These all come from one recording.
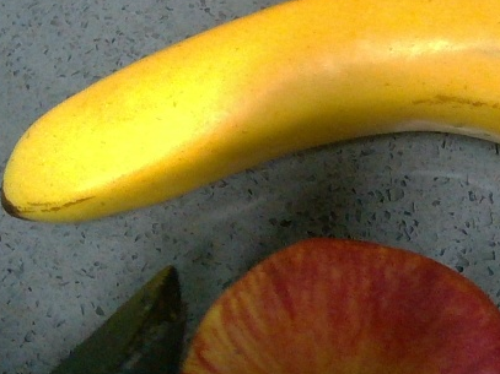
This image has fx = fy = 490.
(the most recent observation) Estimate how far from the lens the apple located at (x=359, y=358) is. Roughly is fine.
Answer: 7 centimetres.
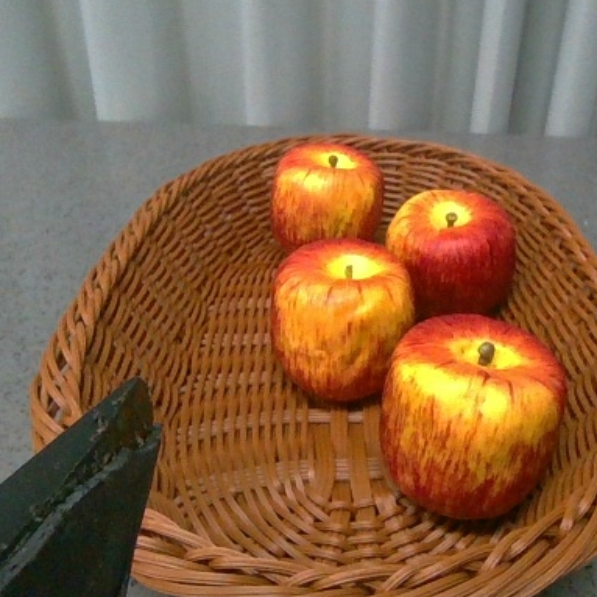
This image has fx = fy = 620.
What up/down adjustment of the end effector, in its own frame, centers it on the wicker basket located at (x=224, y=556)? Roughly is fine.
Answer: 9 centimetres down.
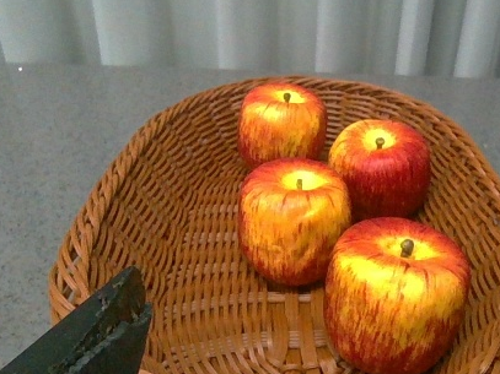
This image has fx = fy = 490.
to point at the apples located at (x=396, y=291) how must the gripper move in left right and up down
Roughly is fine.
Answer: 3 centimetres right; 8 centimetres down.
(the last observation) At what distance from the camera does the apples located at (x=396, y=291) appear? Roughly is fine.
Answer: 20 centimetres.
